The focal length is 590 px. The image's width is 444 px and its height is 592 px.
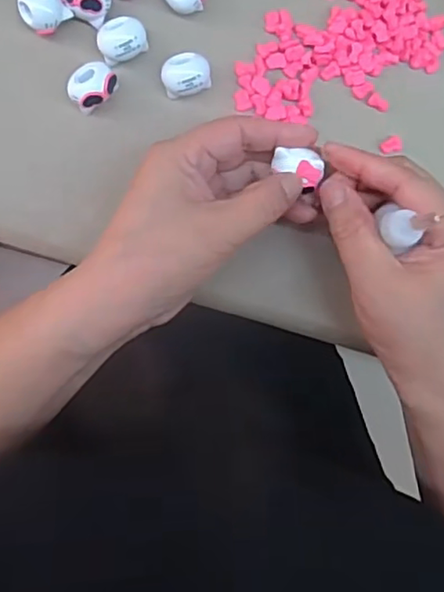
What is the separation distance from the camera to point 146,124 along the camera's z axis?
0.317 metres

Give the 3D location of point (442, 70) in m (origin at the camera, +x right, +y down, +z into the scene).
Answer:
(0.128, -0.130, 0.327)

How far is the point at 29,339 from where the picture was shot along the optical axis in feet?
0.910

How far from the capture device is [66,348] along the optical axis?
278 millimetres

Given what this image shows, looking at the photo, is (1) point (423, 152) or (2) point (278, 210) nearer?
(2) point (278, 210)

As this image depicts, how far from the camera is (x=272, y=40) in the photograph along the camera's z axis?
31.4 cm

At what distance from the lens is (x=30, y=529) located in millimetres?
360

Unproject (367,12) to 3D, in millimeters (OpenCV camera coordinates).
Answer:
(83, -161, 316)

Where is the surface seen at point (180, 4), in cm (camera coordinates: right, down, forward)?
(-2.2, -15.6, 29.8)

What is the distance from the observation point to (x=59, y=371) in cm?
28.2

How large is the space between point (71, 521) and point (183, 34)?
290 millimetres

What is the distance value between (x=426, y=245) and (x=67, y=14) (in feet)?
0.708

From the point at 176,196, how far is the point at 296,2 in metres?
0.147

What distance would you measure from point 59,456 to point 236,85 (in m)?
0.243

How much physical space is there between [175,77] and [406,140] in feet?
0.445

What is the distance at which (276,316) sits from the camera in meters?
0.342

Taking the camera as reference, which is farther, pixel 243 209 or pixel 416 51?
pixel 416 51

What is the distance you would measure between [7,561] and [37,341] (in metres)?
0.143

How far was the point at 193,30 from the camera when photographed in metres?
0.313

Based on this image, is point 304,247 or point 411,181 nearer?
point 411,181

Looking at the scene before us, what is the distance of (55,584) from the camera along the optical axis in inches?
14.36
